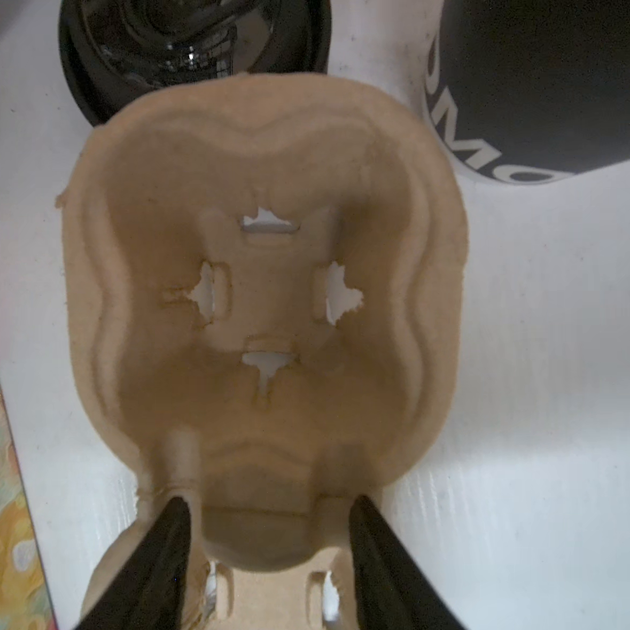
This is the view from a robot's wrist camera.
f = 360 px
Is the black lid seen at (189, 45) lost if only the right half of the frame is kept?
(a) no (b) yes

b

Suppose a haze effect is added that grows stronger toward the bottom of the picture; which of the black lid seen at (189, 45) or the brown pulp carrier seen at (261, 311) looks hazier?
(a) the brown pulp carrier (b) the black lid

a

